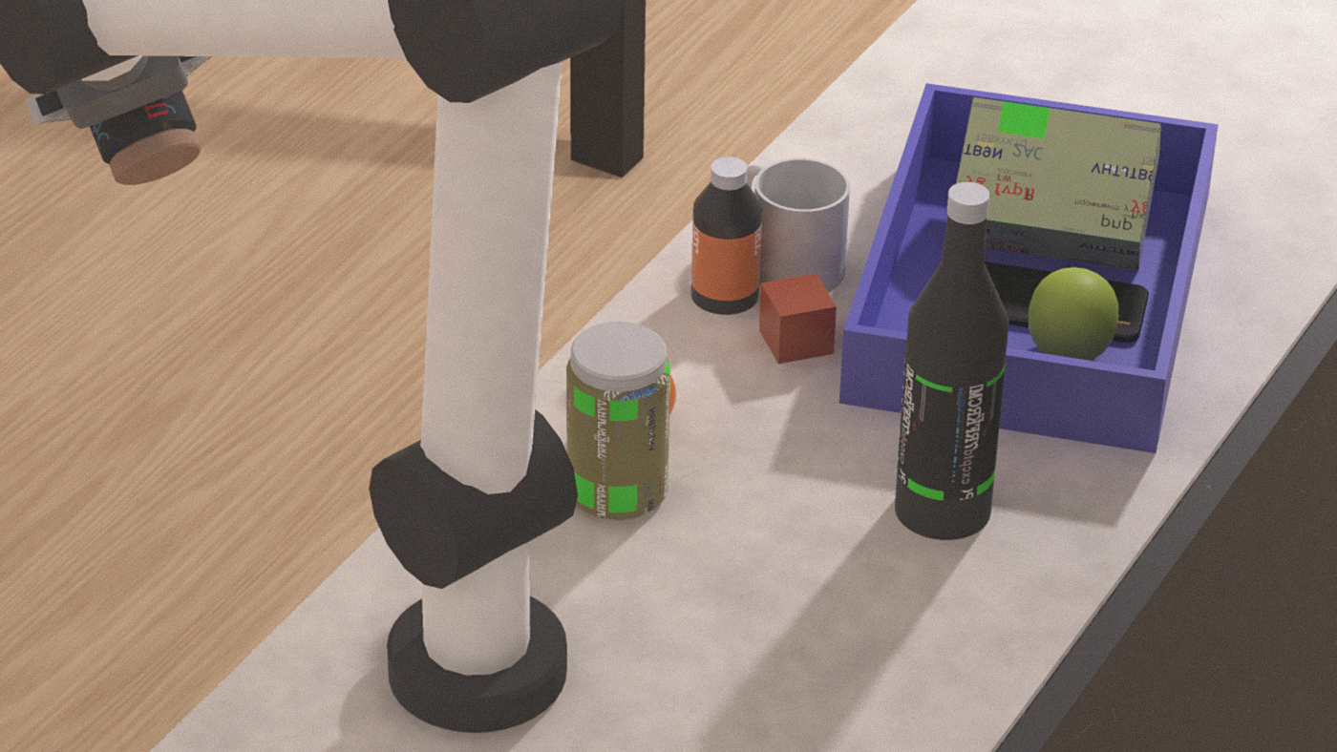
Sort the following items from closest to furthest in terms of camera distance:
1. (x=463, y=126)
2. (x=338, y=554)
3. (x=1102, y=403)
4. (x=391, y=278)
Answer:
(x=463, y=126)
(x=1102, y=403)
(x=338, y=554)
(x=391, y=278)

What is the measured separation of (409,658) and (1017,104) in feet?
2.63

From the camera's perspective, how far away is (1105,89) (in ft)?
10.55

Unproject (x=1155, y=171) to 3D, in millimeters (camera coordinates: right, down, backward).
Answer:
(420, -177, -2989)

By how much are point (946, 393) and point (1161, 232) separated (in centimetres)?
49.3

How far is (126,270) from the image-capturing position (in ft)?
14.26

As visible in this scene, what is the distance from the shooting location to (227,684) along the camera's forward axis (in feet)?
8.38

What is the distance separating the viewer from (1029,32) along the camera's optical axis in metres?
3.29

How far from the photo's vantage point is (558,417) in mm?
2812

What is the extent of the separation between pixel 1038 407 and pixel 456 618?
0.56 m

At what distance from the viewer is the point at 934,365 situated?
2599mm

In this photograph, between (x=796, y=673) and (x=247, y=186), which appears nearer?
(x=796, y=673)

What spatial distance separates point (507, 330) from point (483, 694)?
0.32 metres

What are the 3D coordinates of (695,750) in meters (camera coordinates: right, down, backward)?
(0.020, 0.271, -2.505)

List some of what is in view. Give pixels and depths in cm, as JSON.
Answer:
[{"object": "bottle", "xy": [953, 384], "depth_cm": 260.4}, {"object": "jar", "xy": [619, 419], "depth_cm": 264.2}]

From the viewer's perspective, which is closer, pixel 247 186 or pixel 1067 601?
pixel 1067 601

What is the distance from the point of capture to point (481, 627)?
2.49 metres

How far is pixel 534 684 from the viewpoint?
250.9cm
